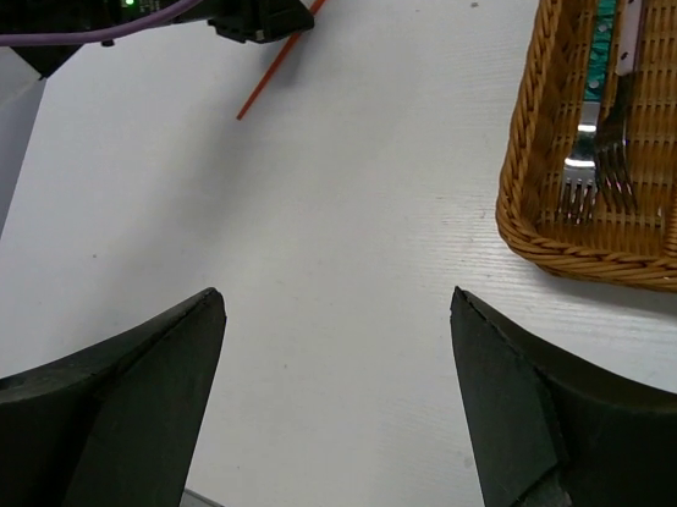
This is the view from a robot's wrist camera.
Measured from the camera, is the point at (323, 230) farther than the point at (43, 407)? yes
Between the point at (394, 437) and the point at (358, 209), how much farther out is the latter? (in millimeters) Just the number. 60
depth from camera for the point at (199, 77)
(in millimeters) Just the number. 588
